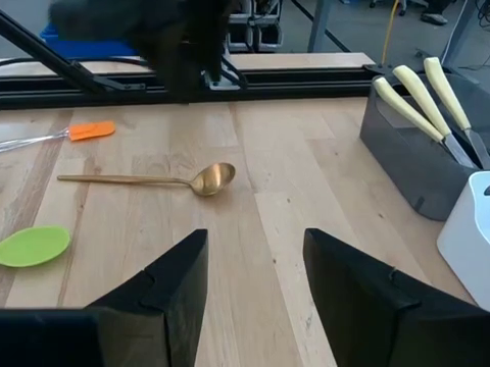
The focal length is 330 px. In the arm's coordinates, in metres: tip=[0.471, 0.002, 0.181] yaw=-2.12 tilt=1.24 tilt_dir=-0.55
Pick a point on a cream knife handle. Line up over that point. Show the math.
Cream knife handle: at (386, 91)
Going straight down, the gripper lands: below the picture
Gap right in the picture ≈ 0.193 m
Gap up in the picture ≈ 0.326 m
Picture right, in the arm's axes = (cos(yaw), sin(yaw)) = (cos(-2.12), sin(-2.12)) = (-0.522, -0.853)
Picture up, in the arm's axes = (-sin(yaw), cos(yaw)) = (0.853, -0.522)
Move = gap right × picture right + gap up × picture up = 0.193 × (-0.522, -0.853) + 0.326 × (0.853, -0.522) = (0.177, -0.335) m
Goal = tip + move = (0.471, 0.002) + (0.177, -0.335) = (0.648, -0.333) m
Distance to move = √(0.177² + (-0.335)²) = 0.379 m
Lined up to begin with (within 0.02 m)? 0.379 ≥ 0.02, so no
